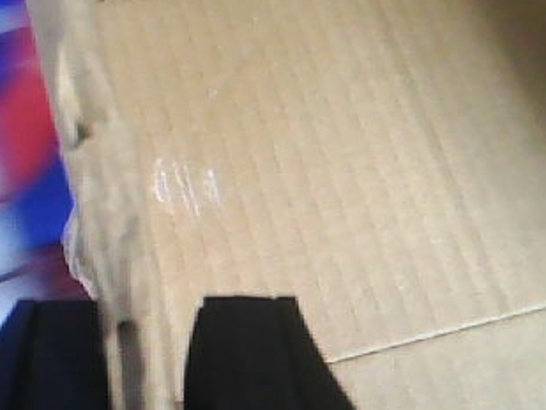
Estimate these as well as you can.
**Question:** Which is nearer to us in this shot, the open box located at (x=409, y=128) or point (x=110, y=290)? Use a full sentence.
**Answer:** Of the open box located at (x=409, y=128) and point (x=110, y=290), the shallower in depth is point (x=110, y=290).

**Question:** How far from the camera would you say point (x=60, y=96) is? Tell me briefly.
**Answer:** The distance from the camera to point (x=60, y=96) is 4.2 in.

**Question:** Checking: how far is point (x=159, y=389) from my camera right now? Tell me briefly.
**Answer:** The camera's distance to point (x=159, y=389) comes out to 3.7 in.

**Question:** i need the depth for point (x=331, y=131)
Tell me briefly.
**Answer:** The camera's distance to point (x=331, y=131) comes out to 12.7 in.

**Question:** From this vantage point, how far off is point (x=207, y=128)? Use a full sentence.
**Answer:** Relative to the camera, point (x=207, y=128) sits at a depth of 12.5 in.

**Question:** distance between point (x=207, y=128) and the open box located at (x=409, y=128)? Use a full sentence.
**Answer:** The vector from point (x=207, y=128) to the open box located at (x=409, y=128) has a length of 2.9 in.

